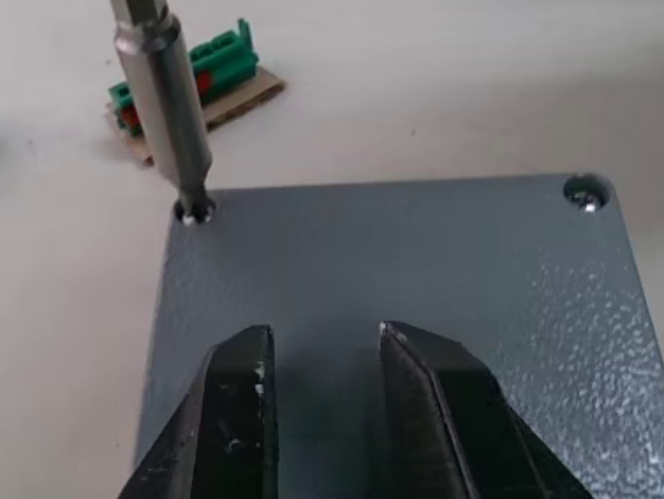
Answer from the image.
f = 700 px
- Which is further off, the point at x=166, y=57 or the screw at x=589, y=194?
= screw at x=589, y=194
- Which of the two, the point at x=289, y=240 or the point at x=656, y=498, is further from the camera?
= point at x=289, y=240
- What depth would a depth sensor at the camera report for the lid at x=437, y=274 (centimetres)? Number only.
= 11.4
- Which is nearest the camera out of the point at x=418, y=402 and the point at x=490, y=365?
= point at x=418, y=402
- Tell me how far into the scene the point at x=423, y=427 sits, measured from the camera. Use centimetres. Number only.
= 7.7
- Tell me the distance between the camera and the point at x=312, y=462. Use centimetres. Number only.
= 9.4
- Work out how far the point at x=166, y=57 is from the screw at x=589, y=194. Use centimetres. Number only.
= 7.6
